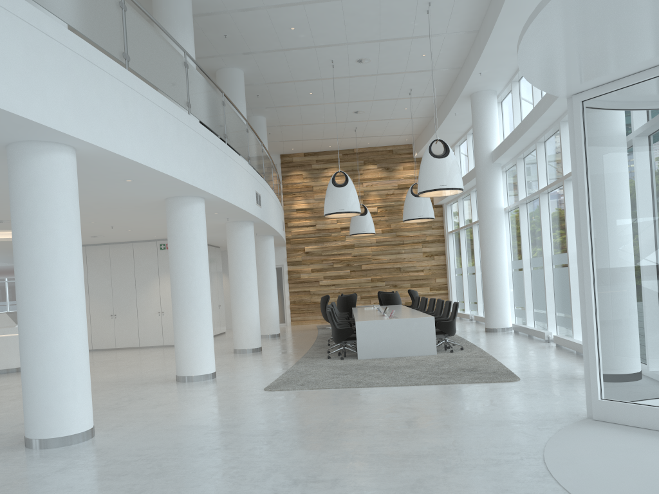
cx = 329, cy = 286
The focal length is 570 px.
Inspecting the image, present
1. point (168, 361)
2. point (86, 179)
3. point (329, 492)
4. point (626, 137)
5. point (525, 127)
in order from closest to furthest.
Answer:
point (329, 492) < point (626, 137) < point (86, 179) < point (525, 127) < point (168, 361)

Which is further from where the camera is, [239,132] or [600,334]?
[239,132]

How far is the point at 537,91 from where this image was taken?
39.8ft

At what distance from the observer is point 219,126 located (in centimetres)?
1034

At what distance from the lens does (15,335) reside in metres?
12.5

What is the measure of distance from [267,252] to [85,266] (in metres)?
5.26

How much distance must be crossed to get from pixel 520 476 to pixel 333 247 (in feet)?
60.2

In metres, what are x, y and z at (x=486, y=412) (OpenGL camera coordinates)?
(1.67, -1.34, -6.06)

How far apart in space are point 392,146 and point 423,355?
13.0 metres

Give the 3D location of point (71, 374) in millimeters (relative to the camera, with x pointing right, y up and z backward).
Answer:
(-2647, -897, -5846)

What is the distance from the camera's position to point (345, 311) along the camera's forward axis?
1790cm

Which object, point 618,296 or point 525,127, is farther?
point 525,127

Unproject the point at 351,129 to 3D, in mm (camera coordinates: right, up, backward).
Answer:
(732, 5330, -19376)

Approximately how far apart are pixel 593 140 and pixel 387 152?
17129 mm

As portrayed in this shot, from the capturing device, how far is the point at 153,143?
7.38m

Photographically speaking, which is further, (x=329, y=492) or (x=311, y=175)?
(x=311, y=175)

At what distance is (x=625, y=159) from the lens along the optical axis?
512 cm

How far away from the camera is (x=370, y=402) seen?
693 centimetres

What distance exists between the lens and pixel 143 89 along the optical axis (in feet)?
23.6

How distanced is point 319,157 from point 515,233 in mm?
9754

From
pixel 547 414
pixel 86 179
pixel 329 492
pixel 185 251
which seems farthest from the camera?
pixel 185 251

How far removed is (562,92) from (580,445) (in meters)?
3.21

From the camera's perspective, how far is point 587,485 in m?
3.83
